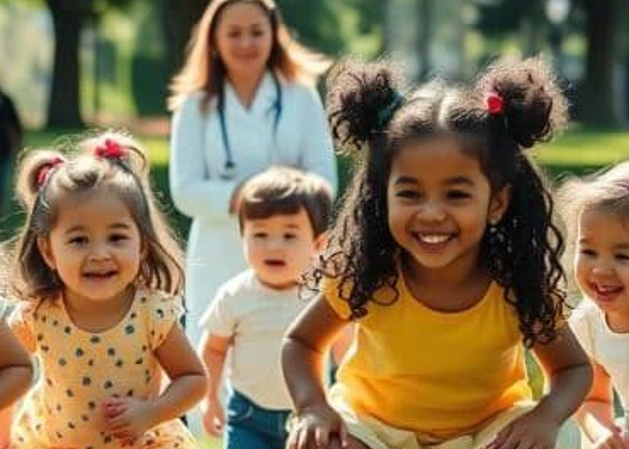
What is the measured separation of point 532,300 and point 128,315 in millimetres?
1443

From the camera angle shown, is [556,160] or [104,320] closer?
[104,320]

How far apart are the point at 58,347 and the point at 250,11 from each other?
173 inches

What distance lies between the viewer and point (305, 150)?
48.3 feet

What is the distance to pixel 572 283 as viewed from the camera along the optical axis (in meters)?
10.2

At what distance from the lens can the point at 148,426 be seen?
10005 millimetres

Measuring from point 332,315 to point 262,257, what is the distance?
96.9 inches

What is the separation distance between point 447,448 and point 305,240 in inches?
104

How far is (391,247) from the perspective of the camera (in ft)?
31.0

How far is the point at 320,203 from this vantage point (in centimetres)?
1233

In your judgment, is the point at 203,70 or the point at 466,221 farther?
the point at 203,70

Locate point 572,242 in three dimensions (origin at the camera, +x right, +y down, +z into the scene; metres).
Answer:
(0.72, 0.05, 10.18)

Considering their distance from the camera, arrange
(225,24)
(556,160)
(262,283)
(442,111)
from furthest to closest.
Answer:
1. (556,160)
2. (225,24)
3. (262,283)
4. (442,111)

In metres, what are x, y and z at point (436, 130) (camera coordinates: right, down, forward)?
(0.30, -0.23, 9.08)

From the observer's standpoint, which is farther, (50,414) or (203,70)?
(203,70)

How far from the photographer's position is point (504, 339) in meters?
9.52

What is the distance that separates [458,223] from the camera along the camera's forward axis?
9.14 metres

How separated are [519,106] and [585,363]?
70cm

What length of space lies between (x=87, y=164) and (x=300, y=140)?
460 cm

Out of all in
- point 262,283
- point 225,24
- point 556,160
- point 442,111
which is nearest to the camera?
point 442,111

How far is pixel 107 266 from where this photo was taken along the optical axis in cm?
1009

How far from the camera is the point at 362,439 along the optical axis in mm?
9604

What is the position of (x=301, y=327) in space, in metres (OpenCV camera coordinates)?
(-0.03, 0.27, 9.61)
